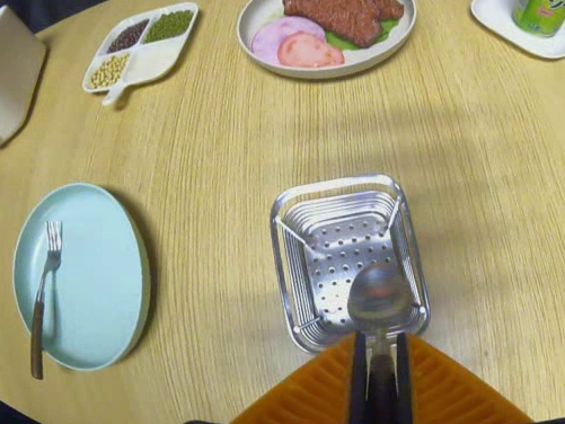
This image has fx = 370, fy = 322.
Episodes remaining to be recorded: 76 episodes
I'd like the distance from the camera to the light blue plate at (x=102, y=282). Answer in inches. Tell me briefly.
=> Somewhere near 13.2 inches.
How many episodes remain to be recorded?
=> 76 episodes
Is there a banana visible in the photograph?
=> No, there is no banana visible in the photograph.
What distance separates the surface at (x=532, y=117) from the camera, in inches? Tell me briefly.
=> Depth: 11.4 inches.
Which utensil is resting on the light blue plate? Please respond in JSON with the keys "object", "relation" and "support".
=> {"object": "fork", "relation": "on", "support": "light blue plate"}
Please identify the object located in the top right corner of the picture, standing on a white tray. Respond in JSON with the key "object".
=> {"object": "green can"}
